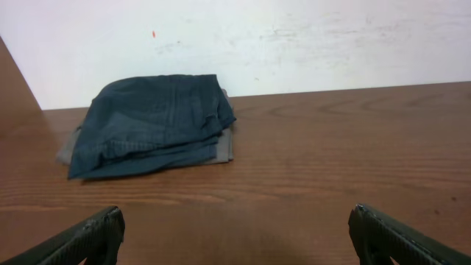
Relative to the jaws, the side-to-side position of the grey garment at (225,147) is 0.019 m left.
In the pointing direction, the distance still to close between the jaws and the grey garment at (225,147) is 0.277 m.
